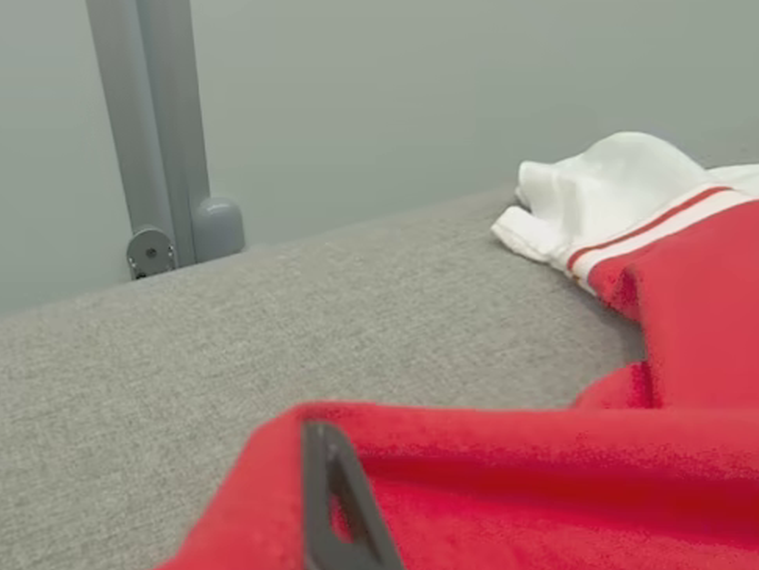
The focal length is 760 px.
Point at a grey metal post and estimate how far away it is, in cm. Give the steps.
Location: (152, 71)
Edges: (99, 72), (194, 55)
Size in pixels = sqrt((194 - 99)^2 + (72 - 55)^2) = 97 px
True size: about 7.0 cm
Depth = focal length * true size / size in pixels = 760 * 7.0 / 97 = 54.8 cm
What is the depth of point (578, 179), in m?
0.291
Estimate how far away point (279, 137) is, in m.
0.599
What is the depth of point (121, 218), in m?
0.566
